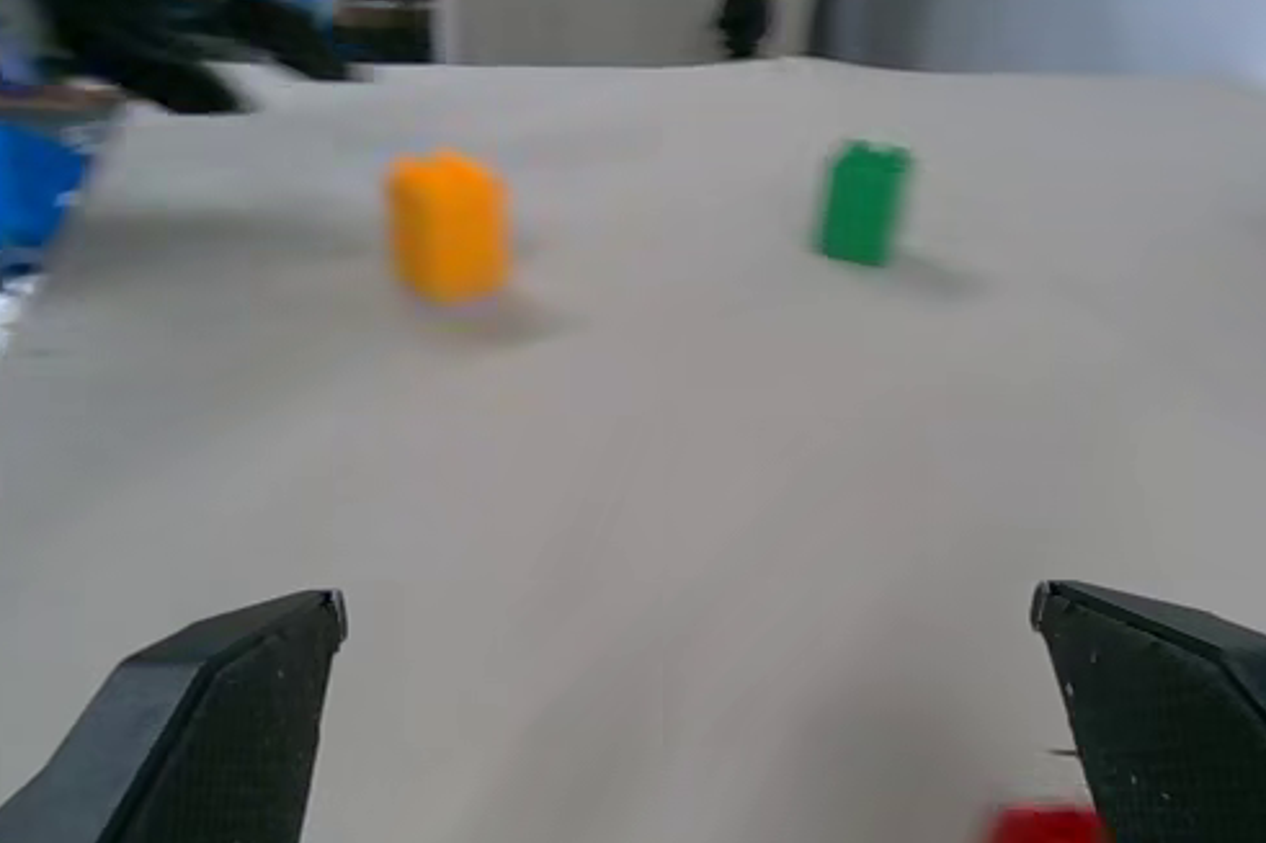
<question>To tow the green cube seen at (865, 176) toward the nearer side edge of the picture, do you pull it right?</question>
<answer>yes</answer>
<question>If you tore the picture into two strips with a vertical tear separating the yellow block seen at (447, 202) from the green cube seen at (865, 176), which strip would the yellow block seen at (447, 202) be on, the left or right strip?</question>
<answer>left</answer>
